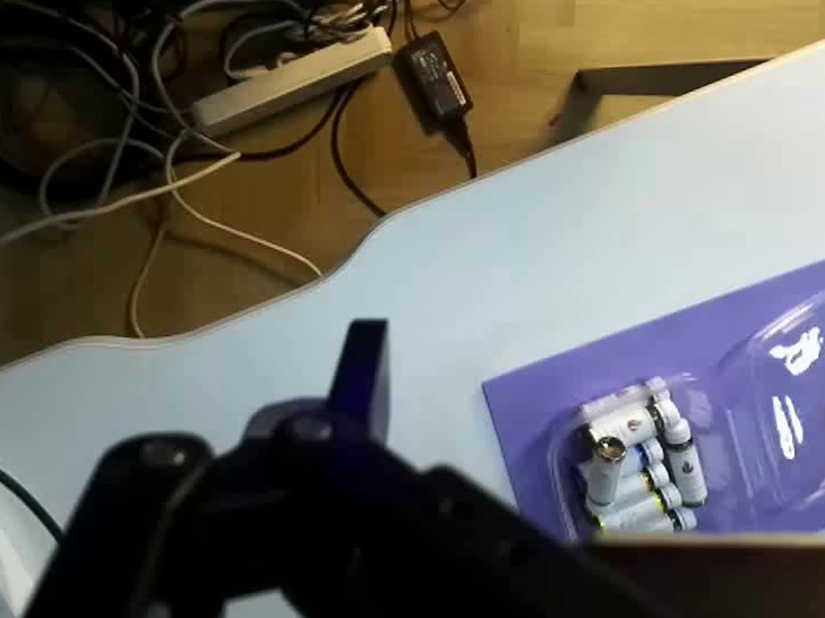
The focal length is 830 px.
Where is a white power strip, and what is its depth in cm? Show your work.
Location: (257, 97)
Edge pixels: (197, 123), (389, 41)
Size in the image = sqrt((389 - 197)^2 + (123 - 41)^2) = 209 px
Real size: about 30.6 cm
Depth = focal length * real size / size in the image = 830 * 30.6 / 209 = 121.5 cm
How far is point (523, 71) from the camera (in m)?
1.402
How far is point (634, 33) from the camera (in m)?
1.429
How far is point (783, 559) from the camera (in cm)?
9.4
